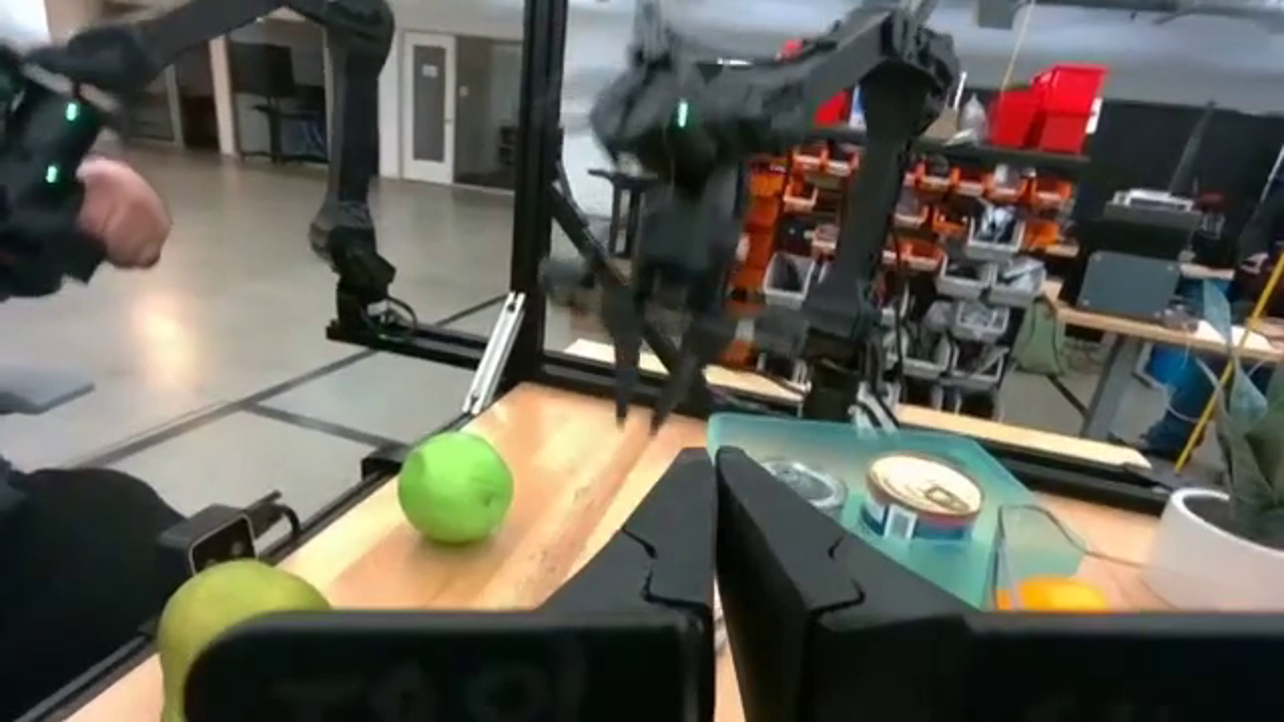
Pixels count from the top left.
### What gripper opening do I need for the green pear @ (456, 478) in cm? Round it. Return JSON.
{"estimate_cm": 8}

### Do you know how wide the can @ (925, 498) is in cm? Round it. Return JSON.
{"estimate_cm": 8}

